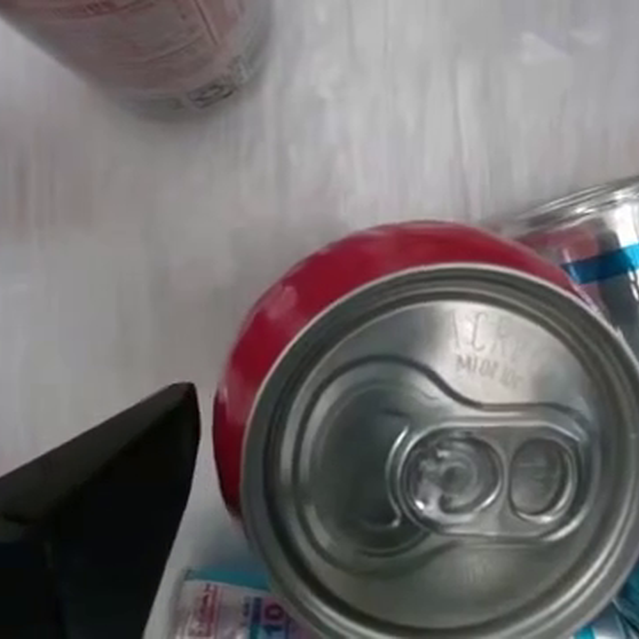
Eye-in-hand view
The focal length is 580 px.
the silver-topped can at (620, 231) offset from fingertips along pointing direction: 0.052 meters
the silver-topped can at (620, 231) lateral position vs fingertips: right 0.063 meters
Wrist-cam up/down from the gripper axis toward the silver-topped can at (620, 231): up
